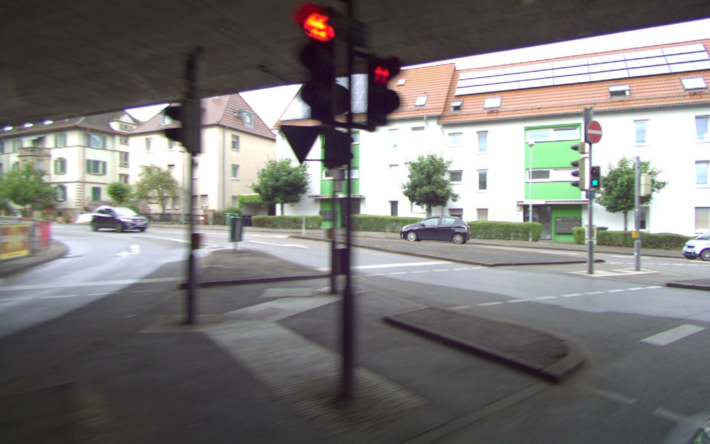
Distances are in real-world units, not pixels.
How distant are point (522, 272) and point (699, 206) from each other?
22.5 meters

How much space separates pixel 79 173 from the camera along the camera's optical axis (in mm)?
49704

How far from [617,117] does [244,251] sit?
84.4 feet

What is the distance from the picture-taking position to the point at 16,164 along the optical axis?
55.1m

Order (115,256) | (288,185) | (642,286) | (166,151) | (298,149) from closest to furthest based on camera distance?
(298,149) → (642,286) → (115,256) → (288,185) → (166,151)

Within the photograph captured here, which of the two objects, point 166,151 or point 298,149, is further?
point 166,151

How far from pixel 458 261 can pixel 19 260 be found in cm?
1218

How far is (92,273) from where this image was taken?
1007 cm

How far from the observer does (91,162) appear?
50.9 meters

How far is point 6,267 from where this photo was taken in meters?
10.6

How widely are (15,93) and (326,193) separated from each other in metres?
25.9

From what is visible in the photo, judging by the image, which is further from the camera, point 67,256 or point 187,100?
point 67,256

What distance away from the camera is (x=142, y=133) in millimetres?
44755

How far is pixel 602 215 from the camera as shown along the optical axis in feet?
89.7

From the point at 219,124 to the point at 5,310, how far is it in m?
36.3

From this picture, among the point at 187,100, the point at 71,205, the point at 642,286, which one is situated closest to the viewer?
the point at 187,100

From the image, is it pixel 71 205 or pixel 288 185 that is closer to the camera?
pixel 288 185

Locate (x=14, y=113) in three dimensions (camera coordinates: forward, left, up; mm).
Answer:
(12221, 9510, 2937)

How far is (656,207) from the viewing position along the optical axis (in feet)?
85.6

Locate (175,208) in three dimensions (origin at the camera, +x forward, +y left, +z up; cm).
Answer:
(4305, 1784, 132)

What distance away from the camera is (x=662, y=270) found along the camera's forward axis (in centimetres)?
1204

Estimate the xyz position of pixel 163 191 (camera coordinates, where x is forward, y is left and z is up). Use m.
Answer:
(39.10, 17.24, 2.67)

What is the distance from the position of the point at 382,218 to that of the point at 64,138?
4223 centimetres
